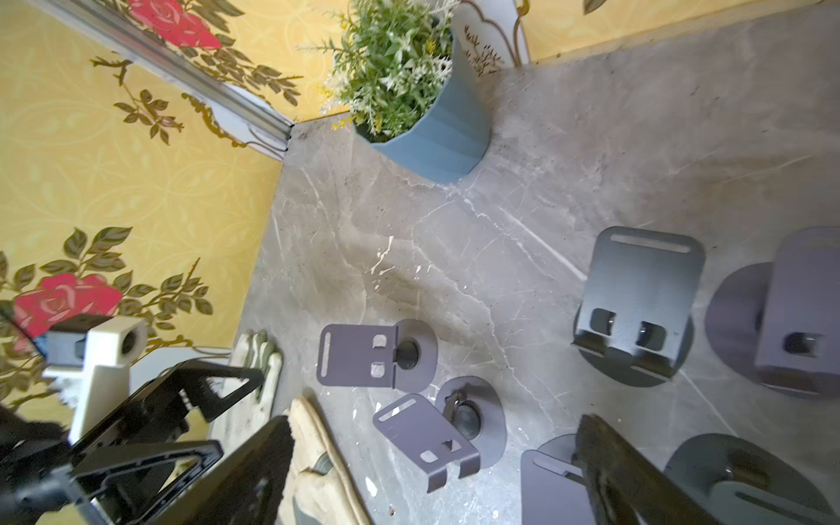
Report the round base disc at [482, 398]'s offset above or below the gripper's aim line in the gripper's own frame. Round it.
Down 17 centimetres.
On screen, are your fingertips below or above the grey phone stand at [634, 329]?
Below.
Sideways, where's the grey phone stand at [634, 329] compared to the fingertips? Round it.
Right 14 centimetres.
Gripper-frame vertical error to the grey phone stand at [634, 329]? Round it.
Down 4 centimetres.
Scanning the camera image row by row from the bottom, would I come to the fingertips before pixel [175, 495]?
No.
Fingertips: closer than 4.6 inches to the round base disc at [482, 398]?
No.
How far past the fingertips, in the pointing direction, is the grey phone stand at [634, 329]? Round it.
Around 10 centimetres.
